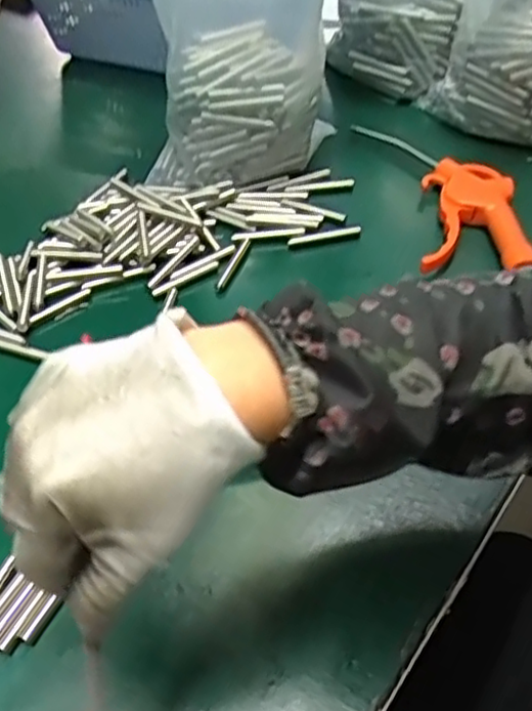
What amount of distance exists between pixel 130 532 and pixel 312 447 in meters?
0.07

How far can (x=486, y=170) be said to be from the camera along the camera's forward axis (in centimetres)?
61.6

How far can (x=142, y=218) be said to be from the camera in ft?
1.91

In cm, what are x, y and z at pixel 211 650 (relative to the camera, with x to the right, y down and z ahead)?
(-3.1, 16.5, 36.9)

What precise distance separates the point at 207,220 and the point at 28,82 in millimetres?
367

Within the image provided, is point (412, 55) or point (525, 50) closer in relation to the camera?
point (525, 50)

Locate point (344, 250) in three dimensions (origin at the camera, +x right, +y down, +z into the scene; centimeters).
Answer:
(6.3, -8.2, 58.3)

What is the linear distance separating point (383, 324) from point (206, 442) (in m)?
0.08

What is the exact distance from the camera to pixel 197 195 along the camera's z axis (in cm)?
59.7

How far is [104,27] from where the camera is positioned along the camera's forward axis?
0.76 meters

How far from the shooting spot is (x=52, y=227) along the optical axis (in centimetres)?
58.9

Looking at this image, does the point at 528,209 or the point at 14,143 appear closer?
the point at 528,209

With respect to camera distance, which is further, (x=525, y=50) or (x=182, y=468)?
(x=525, y=50)

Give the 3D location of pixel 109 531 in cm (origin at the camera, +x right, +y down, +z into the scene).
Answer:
(-5.3, 6.0, 22.8)

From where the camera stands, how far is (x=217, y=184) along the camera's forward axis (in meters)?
0.60

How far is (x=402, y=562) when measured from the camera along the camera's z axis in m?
0.37

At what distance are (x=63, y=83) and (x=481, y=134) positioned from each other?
46.7 cm

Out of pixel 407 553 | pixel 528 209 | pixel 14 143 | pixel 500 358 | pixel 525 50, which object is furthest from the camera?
pixel 14 143

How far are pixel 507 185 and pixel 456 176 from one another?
42 millimetres

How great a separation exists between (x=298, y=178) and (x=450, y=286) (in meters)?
0.38

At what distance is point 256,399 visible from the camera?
23.9 centimetres

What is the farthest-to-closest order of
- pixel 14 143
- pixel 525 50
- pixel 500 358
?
1. pixel 14 143
2. pixel 525 50
3. pixel 500 358

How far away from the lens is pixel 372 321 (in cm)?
25.9
